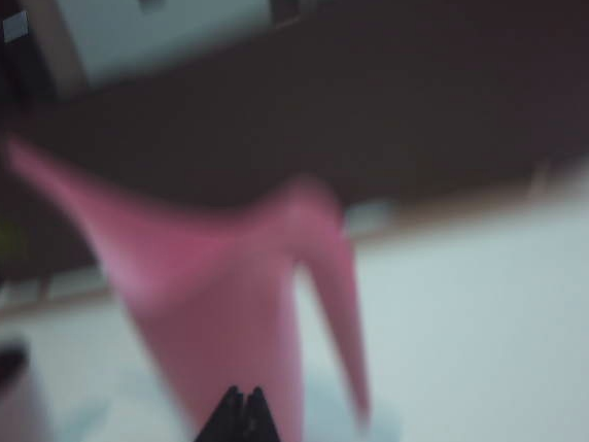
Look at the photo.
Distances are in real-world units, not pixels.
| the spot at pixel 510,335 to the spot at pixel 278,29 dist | 21 inches |
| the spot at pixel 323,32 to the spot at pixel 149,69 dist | 11 inches |
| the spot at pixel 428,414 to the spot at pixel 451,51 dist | 20 inches |
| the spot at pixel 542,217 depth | 26 inches |
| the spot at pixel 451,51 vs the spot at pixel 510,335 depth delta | 9 inches |
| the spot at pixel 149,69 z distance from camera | 30 inches |
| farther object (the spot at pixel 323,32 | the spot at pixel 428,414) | the spot at pixel 323,32 |
